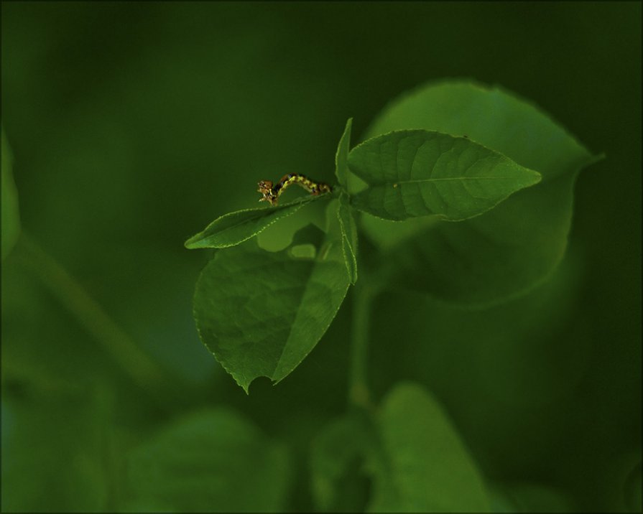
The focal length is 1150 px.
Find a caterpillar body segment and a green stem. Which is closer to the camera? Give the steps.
Caterpillar body segment: at (285, 183), depth: about 22.6 cm
Green stem: at (91, 315), depth: about 30.8 cm
Comparison: 22.6 < 30.8
Closer to the camera: caterpillar body segment
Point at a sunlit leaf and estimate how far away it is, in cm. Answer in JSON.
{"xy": [433, 176], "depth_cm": 22.0}
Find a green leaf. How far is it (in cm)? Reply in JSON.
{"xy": [504, 227], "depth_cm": 26.3}
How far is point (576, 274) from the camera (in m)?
0.327
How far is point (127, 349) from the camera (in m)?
0.319
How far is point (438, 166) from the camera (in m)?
0.218
